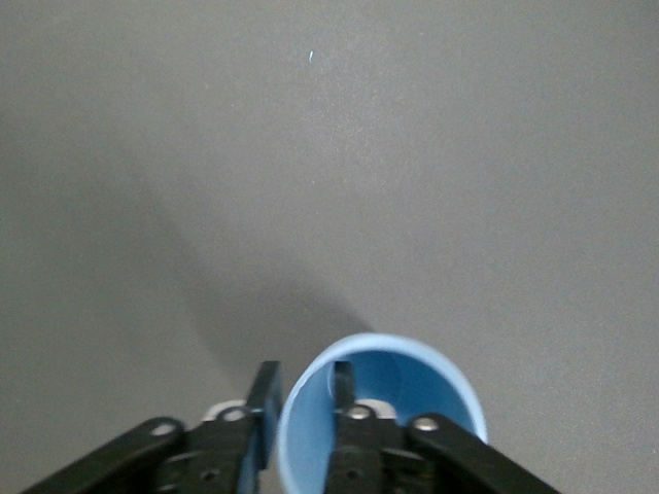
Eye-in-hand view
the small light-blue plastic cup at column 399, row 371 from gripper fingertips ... 3 inches
